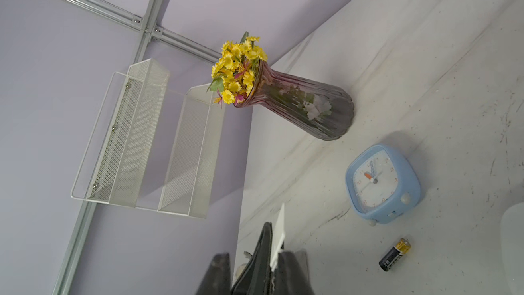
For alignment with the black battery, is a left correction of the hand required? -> No
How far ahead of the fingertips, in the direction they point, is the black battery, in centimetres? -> Around 18.2 centimetres
